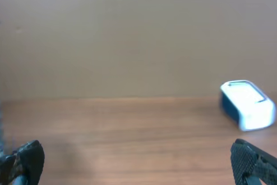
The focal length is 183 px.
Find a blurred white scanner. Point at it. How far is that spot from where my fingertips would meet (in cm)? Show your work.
Where the fingertips would meet: at (136, 149), depth ~ 9.5 cm
Blurred white scanner: at (248, 104), depth ~ 44.7 cm
Forward = object depth - fingertip depth = 44.7 - 9.5 = 35.2 cm
Right of the fingertips ~ 27.2 cm
Down from the fingertips ~ 1.3 cm
Total distance = sqrt(forward**2 + right**2 + down**2) = sqrt(35.2**2 + 27.2**2 + 1.3**2) = 44.5 cm
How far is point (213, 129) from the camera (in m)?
0.46
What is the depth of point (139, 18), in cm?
56.1
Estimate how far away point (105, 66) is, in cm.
61.8
